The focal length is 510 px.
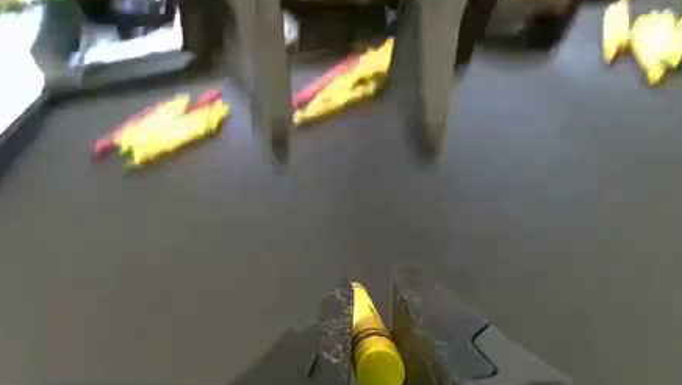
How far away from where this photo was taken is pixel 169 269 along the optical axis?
1.010ft

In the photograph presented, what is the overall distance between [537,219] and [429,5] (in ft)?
0.583

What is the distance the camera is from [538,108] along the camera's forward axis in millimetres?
379

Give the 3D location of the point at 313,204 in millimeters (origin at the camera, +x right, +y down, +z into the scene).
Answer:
(-19, 8, 336)

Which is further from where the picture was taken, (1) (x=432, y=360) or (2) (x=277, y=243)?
(2) (x=277, y=243)

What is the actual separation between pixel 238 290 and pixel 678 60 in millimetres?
355

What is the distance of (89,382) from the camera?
9.84 inches

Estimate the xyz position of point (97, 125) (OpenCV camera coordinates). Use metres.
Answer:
(-0.248, -0.068, 0.497)

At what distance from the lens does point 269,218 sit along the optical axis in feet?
1.093

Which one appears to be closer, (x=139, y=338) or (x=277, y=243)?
(x=139, y=338)

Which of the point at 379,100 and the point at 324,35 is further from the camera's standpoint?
the point at 379,100

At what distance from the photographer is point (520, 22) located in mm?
193

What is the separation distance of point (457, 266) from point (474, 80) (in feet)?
0.694

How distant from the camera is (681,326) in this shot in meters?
0.225

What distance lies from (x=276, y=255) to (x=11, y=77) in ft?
9.956

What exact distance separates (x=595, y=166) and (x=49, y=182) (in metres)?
0.421

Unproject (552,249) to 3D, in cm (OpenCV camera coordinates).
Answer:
(10.9, 3.0, 27.1)

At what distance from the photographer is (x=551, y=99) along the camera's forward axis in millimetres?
386

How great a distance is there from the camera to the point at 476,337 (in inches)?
3.12

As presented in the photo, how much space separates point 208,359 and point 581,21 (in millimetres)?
438

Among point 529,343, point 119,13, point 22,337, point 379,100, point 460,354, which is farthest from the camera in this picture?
point 379,100

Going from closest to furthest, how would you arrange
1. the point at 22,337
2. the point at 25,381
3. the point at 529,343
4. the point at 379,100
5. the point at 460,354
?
1. the point at 460,354
2. the point at 529,343
3. the point at 25,381
4. the point at 22,337
5. the point at 379,100

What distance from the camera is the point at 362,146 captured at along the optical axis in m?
0.382
